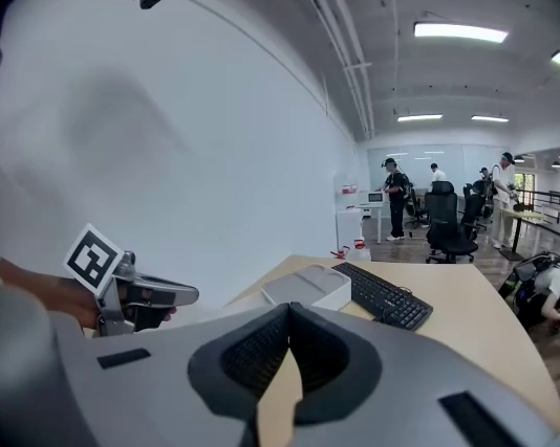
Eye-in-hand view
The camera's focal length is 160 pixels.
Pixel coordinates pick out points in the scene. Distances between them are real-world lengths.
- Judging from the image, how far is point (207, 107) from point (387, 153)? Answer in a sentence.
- The distance of point (207, 107) from point (387, 153) is about 506.2 centimeters.
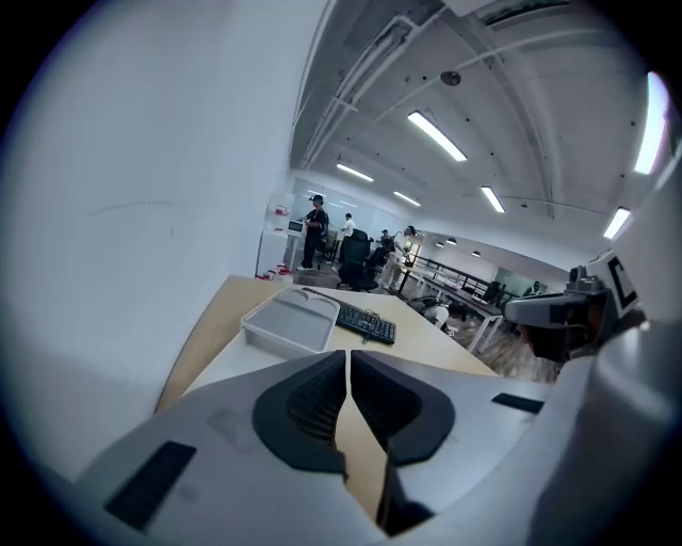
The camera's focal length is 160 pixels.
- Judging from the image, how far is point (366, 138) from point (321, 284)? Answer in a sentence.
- The distance of point (366, 138) from point (321, 284) is about 381.7 centimeters.
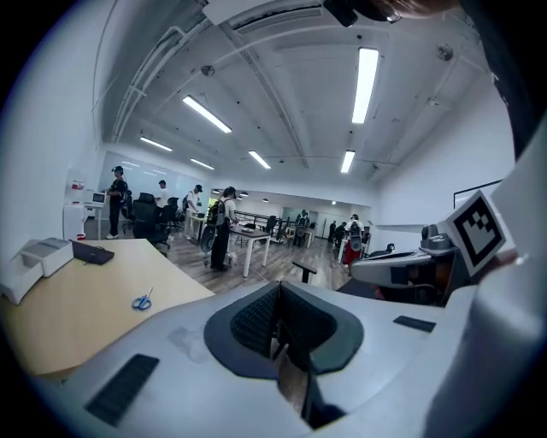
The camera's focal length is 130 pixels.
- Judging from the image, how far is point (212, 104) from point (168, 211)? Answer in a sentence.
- The distance of point (212, 104) from point (168, 211) is about 272.5 centimeters.
